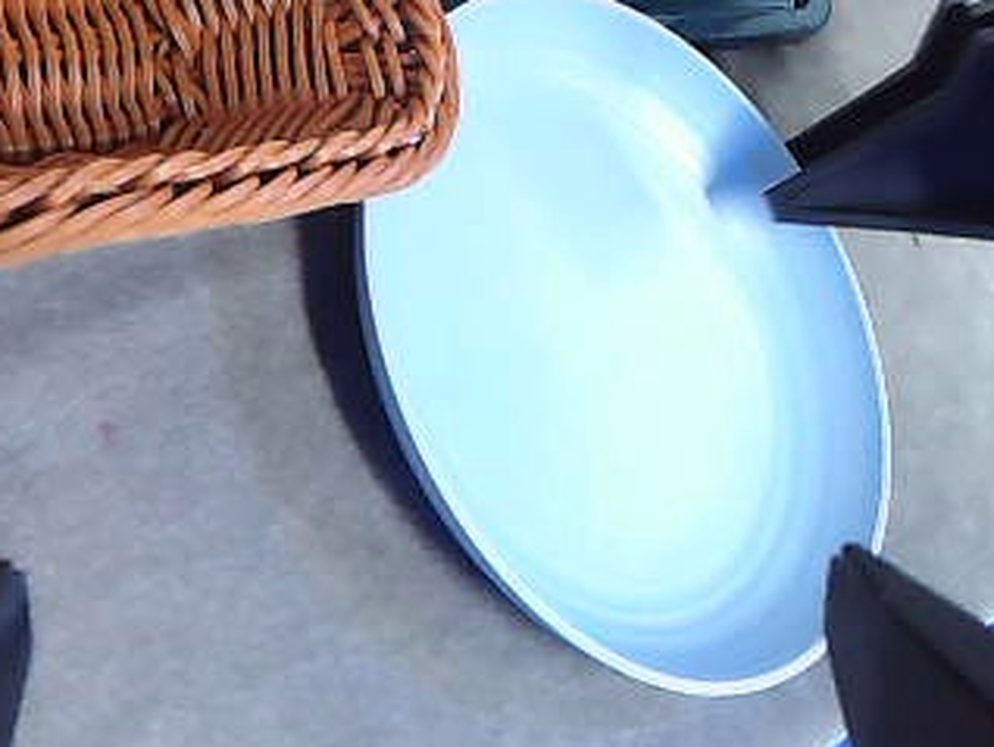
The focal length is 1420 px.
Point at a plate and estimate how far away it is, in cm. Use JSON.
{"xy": [629, 367], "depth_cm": 41.0}
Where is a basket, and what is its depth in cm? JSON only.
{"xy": [170, 29], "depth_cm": 33.2}
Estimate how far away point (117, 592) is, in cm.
29.2
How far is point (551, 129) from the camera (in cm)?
42.5
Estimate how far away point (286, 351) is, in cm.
33.9
